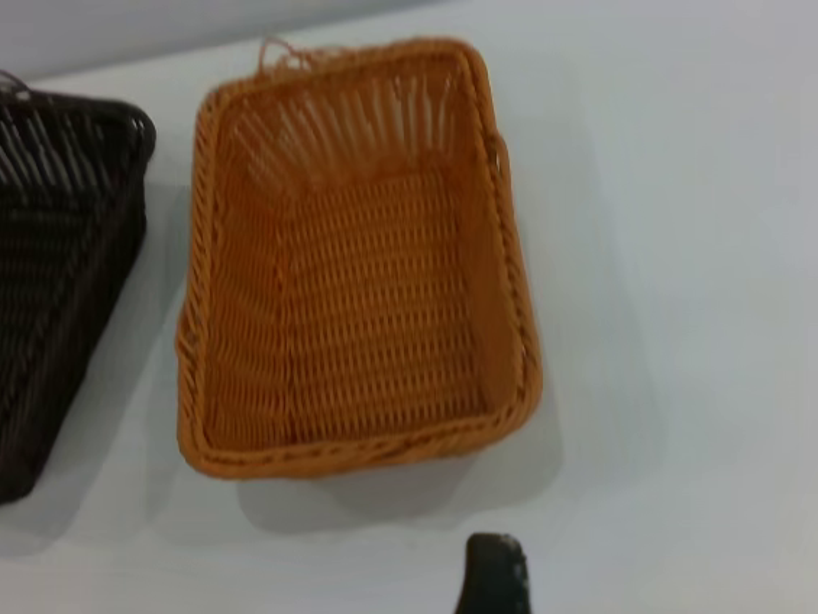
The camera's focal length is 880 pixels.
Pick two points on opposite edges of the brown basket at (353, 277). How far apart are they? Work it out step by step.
Actual span: about 19.4 cm
Edge pixels: (189, 272), (518, 245)
Span in pixels = sqrt((518 - 189)^2 + (272 - 245)^2) = 330 px
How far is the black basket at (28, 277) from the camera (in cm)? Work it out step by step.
Actual span: about 26.3 cm
Edge pixels: (48, 93), (48, 458)
Span in pixels = 458 - 93 = 365 px
Distance from the camera = focal length * actual span / span in pixels = 880 * 26.3 / 365 = 63.4 cm
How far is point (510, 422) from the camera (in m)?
0.424
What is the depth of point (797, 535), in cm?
45.9
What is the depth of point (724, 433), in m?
0.495
